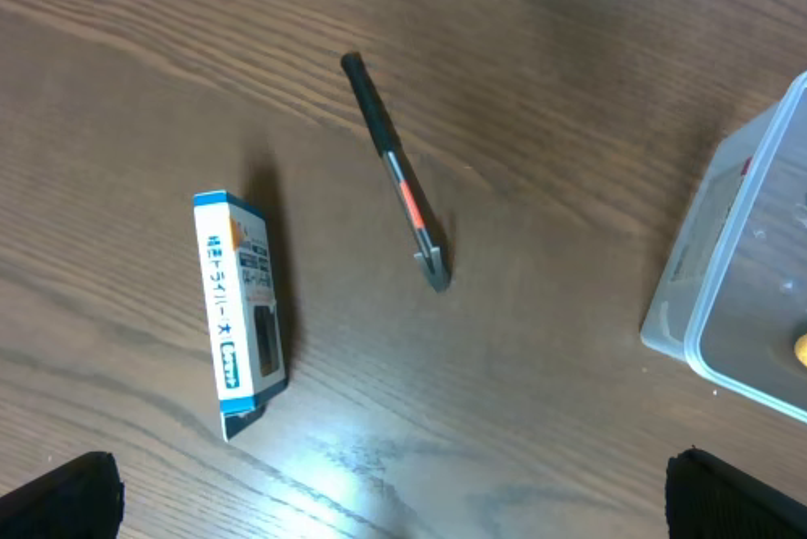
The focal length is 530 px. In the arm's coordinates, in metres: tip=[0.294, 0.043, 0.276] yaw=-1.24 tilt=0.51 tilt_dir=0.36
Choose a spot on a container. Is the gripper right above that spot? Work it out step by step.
Container: pixel (757, 271)
Going straight down, the gripper lands at: (411, 356)
Error right in the picture ≈ 0.249 m
Error up in the picture ≈ 0.064 m
Picture right, in the arm's axes = (cos(yaw), sin(yaw)) = (cos(-1.24), sin(-1.24)) = (0.325, -0.946)
Picture up, in the arm's axes = (-sin(yaw), cos(yaw)) = (0.946, 0.325)
Move = error right × picture right + error up × picture up = 0.249 × (0.325, -0.946) + 0.064 × (0.946, 0.325) = (0.141, -0.215) m
New position = tip + move = (0.294, 0.043) + (0.141, -0.215) = (0.435, -0.172) m
Distance to move = √(0.141² + (-0.215)²) = 0.257 m
Lined up (within 0.02 m)? 0.257 ≥ 0.02, so no
